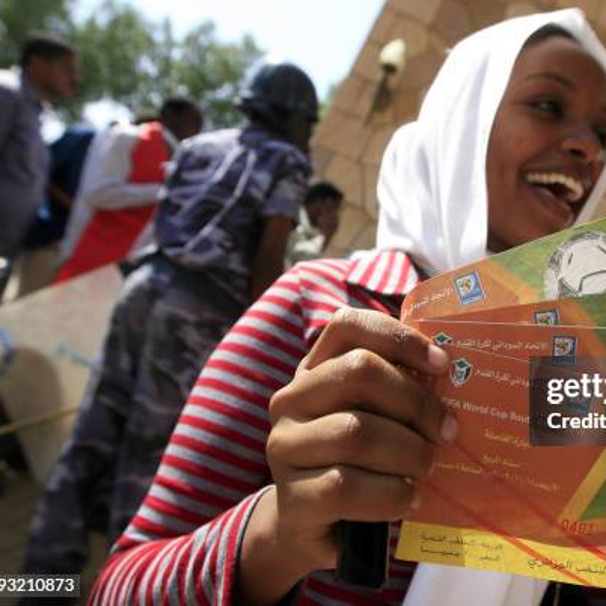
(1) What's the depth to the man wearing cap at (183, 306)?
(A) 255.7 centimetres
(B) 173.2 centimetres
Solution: (A) 255.7 centimetres
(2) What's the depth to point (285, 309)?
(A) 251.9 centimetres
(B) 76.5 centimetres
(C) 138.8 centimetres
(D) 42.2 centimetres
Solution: (C) 138.8 centimetres
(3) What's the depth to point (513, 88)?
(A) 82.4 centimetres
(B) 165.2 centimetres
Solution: (B) 165.2 centimetres
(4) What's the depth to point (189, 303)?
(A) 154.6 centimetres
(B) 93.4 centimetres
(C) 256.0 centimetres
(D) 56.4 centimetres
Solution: (C) 256.0 centimetres
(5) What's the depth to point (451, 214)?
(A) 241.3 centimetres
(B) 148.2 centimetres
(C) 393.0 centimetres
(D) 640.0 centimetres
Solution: (B) 148.2 centimetres
